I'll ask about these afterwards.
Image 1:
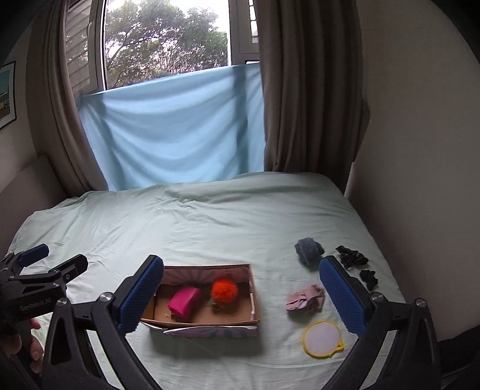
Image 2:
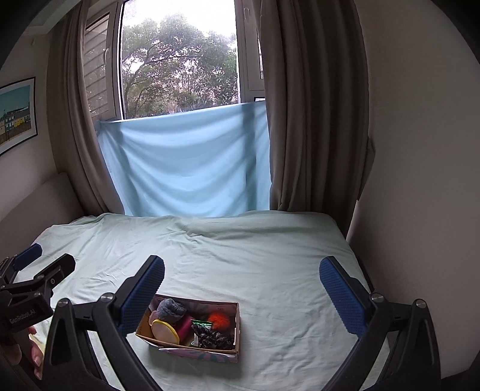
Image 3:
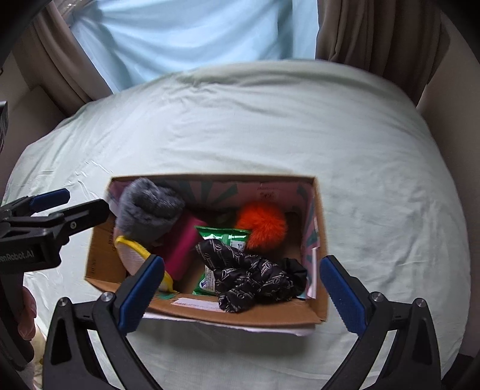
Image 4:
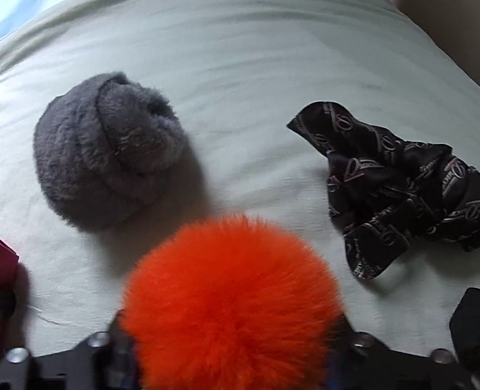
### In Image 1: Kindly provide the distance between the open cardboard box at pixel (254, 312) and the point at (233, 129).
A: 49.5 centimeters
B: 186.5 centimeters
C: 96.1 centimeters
C

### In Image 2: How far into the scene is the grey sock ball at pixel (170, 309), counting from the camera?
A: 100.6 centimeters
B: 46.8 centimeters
B

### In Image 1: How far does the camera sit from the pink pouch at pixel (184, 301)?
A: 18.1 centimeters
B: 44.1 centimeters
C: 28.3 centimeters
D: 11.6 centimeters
B

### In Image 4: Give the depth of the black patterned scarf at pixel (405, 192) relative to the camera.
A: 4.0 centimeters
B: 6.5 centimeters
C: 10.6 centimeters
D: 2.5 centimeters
C

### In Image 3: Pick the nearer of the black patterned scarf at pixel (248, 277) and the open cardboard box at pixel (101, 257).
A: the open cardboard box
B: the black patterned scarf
B

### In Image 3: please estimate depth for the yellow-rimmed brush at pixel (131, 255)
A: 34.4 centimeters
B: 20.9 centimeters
B

